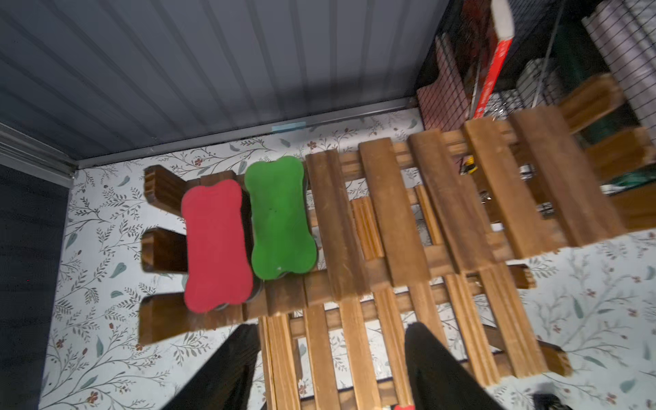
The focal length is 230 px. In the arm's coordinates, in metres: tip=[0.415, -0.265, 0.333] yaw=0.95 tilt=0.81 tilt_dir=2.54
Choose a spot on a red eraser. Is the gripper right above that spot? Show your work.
Red eraser: at (216, 245)
Going straight down, the gripper lands at: (331, 307)
Error right in the image ≈ -0.064 m
Error up in the image ≈ 0.040 m
Image right, in the arm's axes = (cos(yaw), sin(yaw)) = (cos(0.95), sin(0.95)) = (0.582, 0.813)
Image up, in the arm's axes = (-sin(yaw), cos(yaw)) = (-0.813, 0.582)
Move = error right * image right + error up * image up = -0.064 * (0.582, 0.813) + 0.040 * (-0.813, 0.582) = (-0.070, -0.029) m
Goal = tip + move = (0.415, -0.265) + (-0.070, -0.029) = (0.345, -0.294) m
Length of the move = sqrt((-0.070)^2 + (-0.029)^2) = 0.076 m
Lined up (within 0.02 m)? 0.076 >= 0.02, so no
